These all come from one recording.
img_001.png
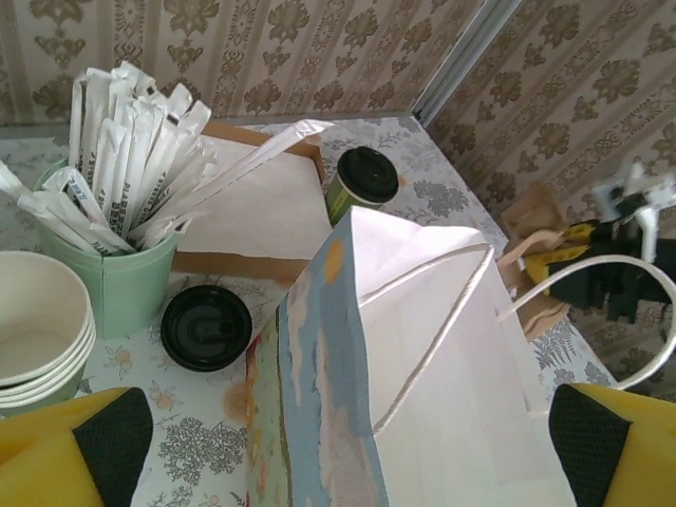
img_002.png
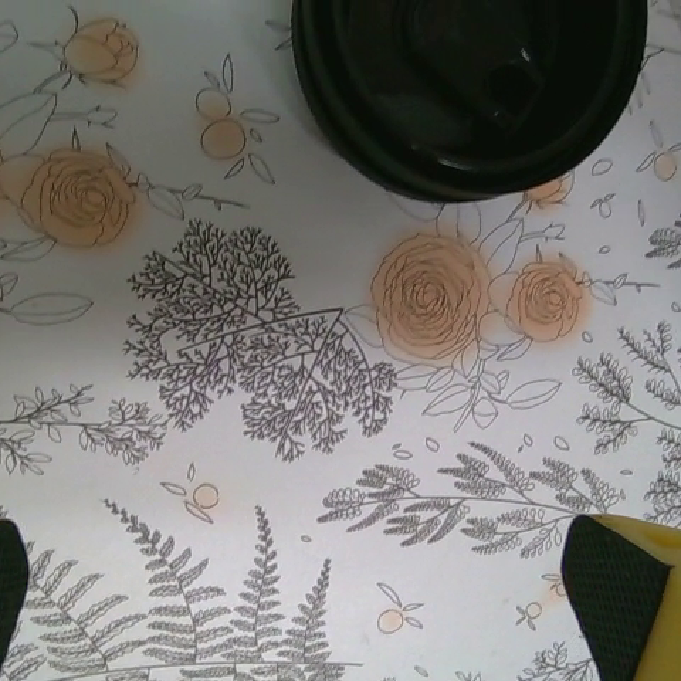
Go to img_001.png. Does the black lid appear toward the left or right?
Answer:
left
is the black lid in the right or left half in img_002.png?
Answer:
right
